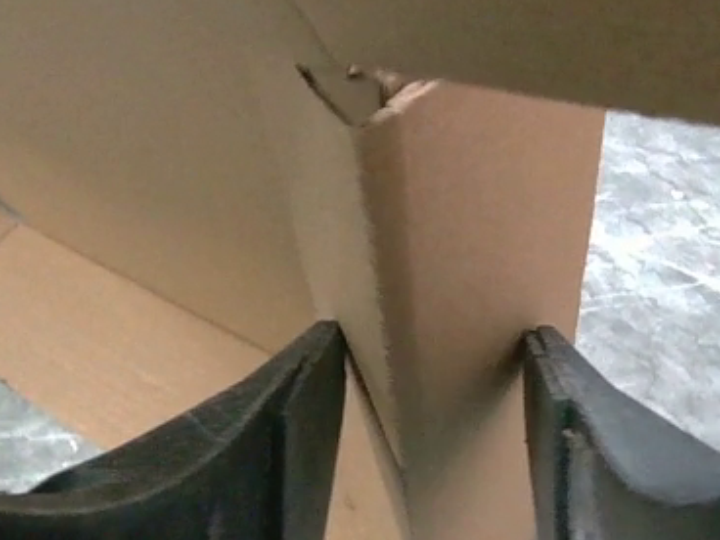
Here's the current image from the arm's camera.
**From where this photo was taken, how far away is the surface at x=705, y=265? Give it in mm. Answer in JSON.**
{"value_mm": 276}

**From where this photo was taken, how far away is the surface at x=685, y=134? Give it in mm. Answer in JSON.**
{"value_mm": 317}

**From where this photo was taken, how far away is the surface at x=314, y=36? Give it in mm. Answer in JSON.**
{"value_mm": 85}

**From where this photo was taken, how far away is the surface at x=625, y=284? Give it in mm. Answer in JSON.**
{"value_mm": 277}

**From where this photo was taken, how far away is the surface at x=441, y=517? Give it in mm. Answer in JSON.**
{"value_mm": 157}

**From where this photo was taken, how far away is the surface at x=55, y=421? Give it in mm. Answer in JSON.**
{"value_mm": 289}

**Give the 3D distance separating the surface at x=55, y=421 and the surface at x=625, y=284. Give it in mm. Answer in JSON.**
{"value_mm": 211}

